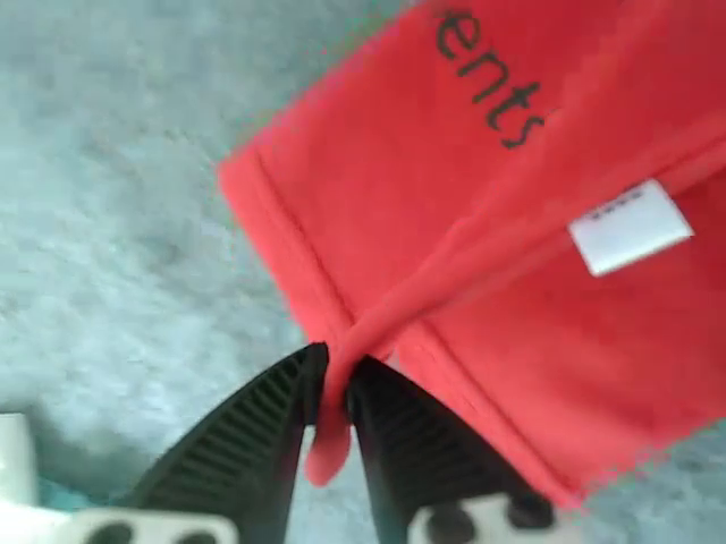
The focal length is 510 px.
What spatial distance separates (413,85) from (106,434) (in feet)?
0.608

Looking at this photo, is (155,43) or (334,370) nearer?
(334,370)

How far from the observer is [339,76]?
0.167 metres

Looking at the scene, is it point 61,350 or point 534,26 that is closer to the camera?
point 534,26

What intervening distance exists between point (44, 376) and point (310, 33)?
17.5cm

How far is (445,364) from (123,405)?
13.5cm

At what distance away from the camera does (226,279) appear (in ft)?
0.625

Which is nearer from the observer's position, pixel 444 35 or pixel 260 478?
pixel 260 478

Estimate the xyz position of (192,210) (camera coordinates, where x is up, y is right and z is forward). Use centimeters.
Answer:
(2.3, -6.2, 18.8)

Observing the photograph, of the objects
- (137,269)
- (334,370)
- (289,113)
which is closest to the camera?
(334,370)

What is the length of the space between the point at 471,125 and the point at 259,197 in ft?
0.241

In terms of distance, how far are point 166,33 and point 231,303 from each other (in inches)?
3.81

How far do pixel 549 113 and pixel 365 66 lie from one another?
2.31 inches

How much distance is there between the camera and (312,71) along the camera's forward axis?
0.558ft

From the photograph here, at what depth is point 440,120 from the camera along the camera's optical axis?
162 millimetres

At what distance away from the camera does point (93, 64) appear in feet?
0.603

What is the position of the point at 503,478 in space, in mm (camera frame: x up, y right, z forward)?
(-34, 24, 86)

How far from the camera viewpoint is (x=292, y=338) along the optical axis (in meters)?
0.191

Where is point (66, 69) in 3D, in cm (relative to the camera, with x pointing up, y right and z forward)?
(7.4, -10.7, 18.6)

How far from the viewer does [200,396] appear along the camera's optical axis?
20.3 centimetres

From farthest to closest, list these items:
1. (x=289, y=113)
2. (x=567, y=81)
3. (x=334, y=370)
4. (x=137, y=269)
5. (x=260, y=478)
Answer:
(x=137, y=269), (x=289, y=113), (x=567, y=81), (x=334, y=370), (x=260, y=478)

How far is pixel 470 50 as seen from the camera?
0.510ft

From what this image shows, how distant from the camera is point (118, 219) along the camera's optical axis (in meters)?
0.193
